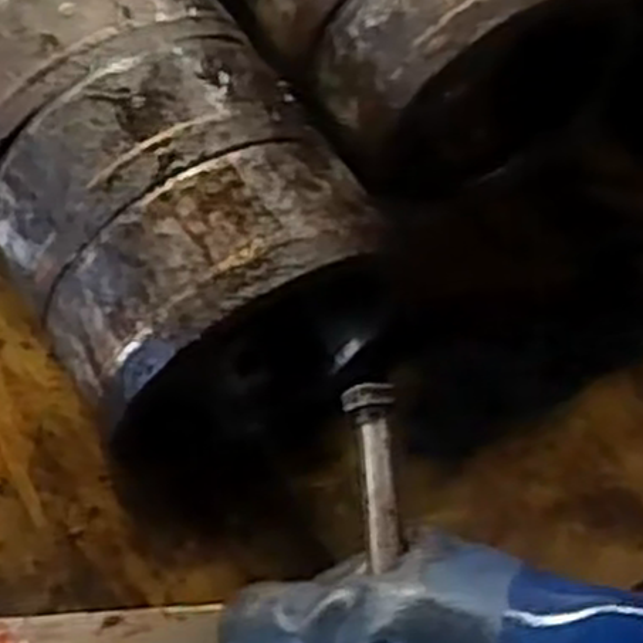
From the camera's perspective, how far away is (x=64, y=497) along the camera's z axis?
2.681 feet

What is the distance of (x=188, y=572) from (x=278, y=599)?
48.1 centimetres

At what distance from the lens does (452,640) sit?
0.304 m

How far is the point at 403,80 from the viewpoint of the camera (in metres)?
0.723

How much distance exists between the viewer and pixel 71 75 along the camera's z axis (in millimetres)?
687

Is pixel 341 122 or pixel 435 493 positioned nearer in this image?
pixel 341 122

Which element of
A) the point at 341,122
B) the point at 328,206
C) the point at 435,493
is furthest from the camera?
the point at 435,493

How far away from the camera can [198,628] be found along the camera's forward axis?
0.363 meters

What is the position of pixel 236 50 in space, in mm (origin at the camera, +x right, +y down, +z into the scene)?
(-55, -175, 719)

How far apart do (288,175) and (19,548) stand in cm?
34.4

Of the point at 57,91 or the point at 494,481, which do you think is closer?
the point at 57,91

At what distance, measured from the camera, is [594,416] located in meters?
0.847

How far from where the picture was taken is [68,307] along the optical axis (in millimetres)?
672

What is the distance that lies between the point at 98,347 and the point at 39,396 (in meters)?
0.209

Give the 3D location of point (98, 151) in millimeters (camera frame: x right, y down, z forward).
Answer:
(-133, -102, 666)

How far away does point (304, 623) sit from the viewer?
32.4 cm

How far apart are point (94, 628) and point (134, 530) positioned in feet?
1.439

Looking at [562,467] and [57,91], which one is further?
[562,467]

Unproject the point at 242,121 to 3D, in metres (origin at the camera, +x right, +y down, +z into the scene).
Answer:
(-0.048, -0.122, 0.678)

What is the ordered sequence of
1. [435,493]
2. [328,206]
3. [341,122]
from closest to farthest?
1. [328,206]
2. [341,122]
3. [435,493]

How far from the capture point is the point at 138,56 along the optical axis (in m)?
0.689

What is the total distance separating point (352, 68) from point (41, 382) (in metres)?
0.330

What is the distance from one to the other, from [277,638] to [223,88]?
43.2 centimetres
